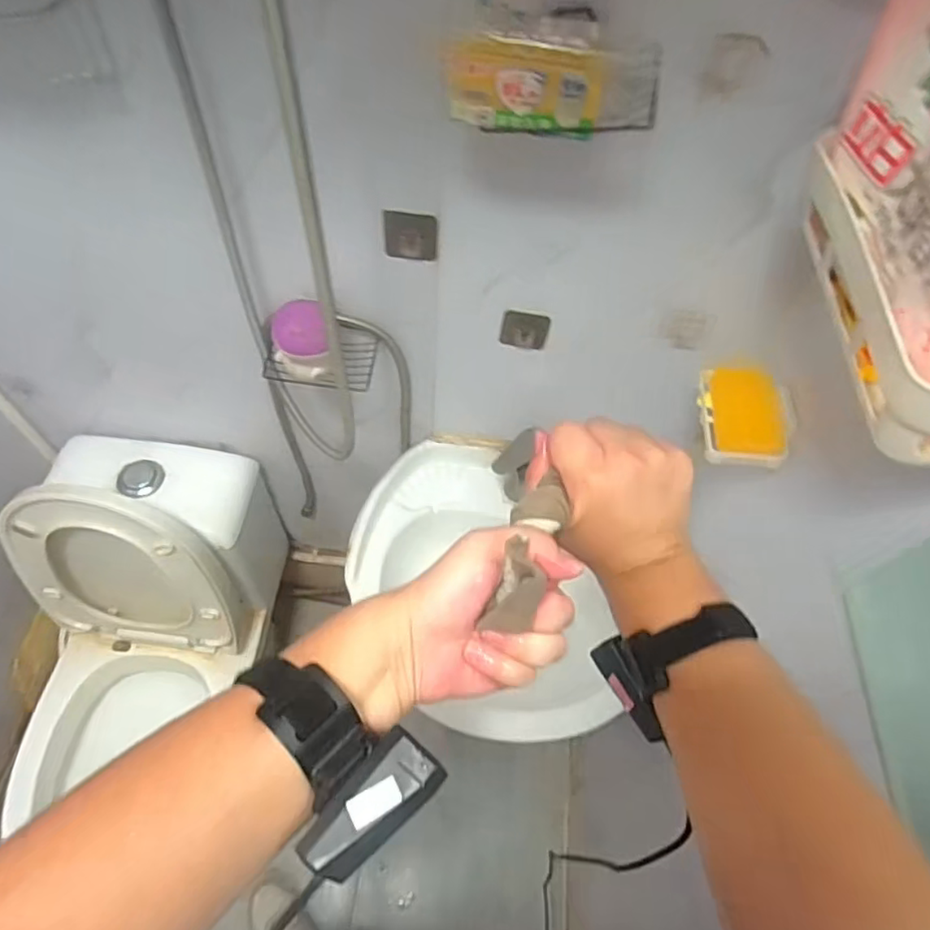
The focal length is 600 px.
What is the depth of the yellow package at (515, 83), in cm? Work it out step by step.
Endpoints: (446, 76), (603, 94)
True size ~ 11.3 cm
Apparent size = sqrt((603 - 446)**2 + (94 - 76)**2) = 158 px
Distance from the camera = focal length * true size / apparent size = 600 * 11.3 / 158 = 42.9 cm
